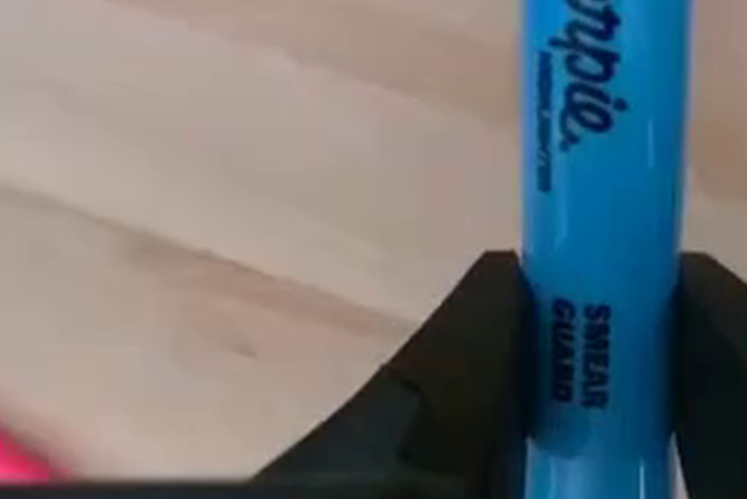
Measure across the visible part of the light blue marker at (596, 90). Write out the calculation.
Actual size ~ 1.6 cm
Endpoints: (524, 90), (688, 91)
Size in the image = sqrt((688 - 524)**2 + (91 - 90)**2) = 164 px
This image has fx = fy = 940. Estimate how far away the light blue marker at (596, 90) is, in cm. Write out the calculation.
Depth = focal length * actual size / size in the image = 940 * 1.6 / 164 = 9.2 cm
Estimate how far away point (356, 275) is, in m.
0.206
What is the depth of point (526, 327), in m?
0.094
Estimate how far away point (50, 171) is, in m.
0.209
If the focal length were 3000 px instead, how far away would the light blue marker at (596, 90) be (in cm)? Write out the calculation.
Depth = focal length * actual size / size in the image = 3000 * 1.6 / 164 = 29.3 cm
